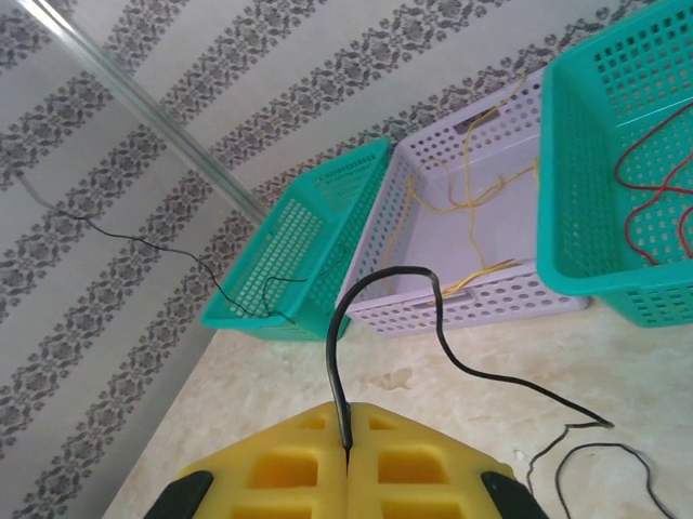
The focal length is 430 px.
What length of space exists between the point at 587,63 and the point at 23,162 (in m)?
0.882

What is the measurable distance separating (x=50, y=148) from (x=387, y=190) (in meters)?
0.632

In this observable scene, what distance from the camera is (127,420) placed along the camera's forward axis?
79.4cm

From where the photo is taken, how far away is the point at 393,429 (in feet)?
0.253

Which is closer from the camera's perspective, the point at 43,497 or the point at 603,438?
the point at 603,438

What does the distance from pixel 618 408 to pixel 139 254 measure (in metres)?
0.838

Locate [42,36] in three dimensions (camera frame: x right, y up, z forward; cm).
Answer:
(-57.1, 42.9, 79.2)

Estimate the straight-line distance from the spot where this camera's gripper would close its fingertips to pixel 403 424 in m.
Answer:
0.018

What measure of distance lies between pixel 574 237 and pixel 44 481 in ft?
2.811

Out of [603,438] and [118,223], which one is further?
[118,223]

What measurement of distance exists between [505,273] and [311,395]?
0.308 metres

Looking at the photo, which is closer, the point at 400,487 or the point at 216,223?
the point at 400,487

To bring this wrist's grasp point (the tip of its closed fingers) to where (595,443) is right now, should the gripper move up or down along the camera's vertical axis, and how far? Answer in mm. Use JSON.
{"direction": "down", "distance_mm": 95}

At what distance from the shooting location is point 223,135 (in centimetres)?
90.6

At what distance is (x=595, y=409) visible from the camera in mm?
319

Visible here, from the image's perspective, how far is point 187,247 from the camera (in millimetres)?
933

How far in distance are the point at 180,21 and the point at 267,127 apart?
0.750 ft

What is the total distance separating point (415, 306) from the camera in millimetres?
441

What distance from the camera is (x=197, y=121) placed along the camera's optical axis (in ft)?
2.960

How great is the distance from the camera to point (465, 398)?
0.399m

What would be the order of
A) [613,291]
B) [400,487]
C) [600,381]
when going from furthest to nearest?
[600,381], [613,291], [400,487]

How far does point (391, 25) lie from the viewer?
0.599 meters

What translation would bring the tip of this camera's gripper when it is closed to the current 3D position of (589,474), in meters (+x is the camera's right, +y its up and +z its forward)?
(0.169, -0.112, 0.201)

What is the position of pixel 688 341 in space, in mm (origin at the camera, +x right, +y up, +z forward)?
(250, -56, 308)

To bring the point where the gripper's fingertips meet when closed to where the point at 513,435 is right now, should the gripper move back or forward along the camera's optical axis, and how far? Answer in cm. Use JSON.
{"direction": "forward", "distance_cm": 25.3}

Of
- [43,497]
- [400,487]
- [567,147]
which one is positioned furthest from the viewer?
[43,497]

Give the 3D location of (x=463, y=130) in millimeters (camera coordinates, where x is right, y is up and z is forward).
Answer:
(171, 196, 621)
